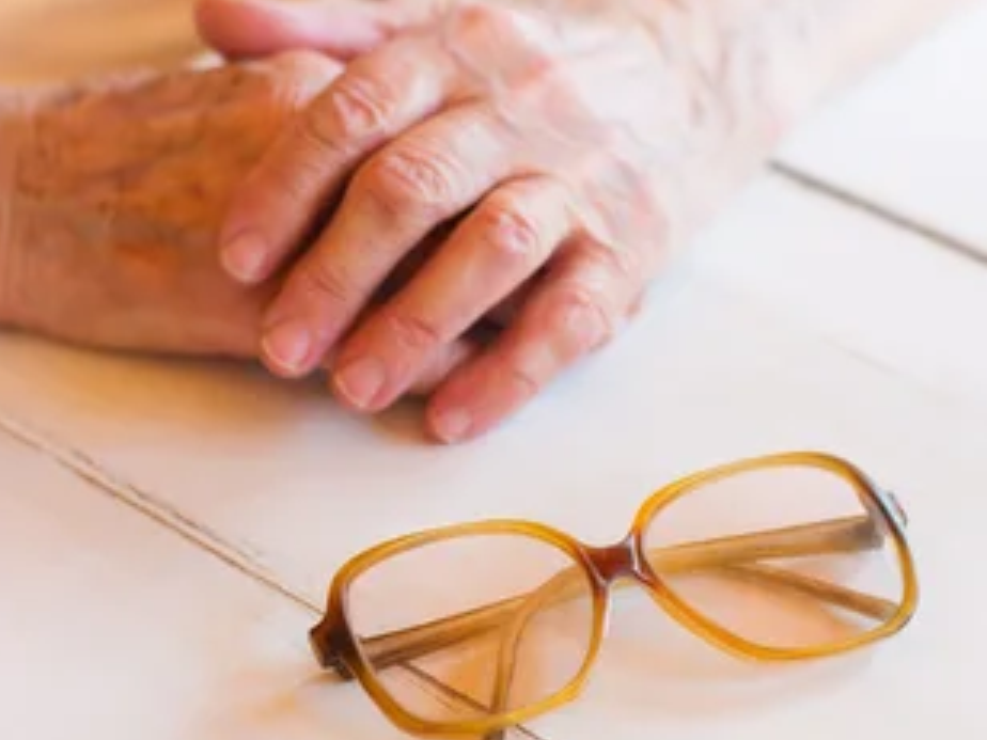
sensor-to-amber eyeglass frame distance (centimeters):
61.8
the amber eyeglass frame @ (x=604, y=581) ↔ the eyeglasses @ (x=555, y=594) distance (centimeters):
1.1
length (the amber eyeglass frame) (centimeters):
13.2
